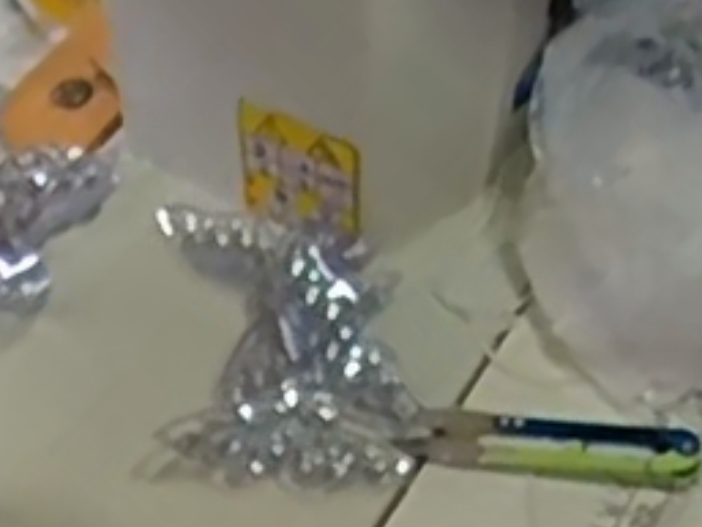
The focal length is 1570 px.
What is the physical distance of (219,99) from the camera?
0.561 m

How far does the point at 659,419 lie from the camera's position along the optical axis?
0.523m

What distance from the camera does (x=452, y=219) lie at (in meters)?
0.600

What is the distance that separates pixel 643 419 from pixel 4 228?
24.5cm

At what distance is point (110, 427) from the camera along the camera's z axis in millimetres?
537

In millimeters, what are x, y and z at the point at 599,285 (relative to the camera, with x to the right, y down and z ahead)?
(83, 7, 524)

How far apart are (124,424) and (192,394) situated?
0.025m

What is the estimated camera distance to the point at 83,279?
571 mm

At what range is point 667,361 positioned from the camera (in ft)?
1.728

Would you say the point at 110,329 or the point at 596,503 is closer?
the point at 596,503

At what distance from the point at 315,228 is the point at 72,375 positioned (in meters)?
0.105

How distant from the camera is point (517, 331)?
559 mm

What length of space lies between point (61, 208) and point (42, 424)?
0.090 metres

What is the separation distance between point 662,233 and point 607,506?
0.299ft

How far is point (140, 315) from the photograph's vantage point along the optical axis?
0.565 meters

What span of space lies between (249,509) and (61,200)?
147mm

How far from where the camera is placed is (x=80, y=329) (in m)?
0.560

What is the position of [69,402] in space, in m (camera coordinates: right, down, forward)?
(-0.096, 0.048, 0.542)

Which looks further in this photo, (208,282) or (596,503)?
(208,282)

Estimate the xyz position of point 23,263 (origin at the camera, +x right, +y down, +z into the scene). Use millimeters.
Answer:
(-115, 0, 555)

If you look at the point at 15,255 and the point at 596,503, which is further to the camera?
the point at 15,255
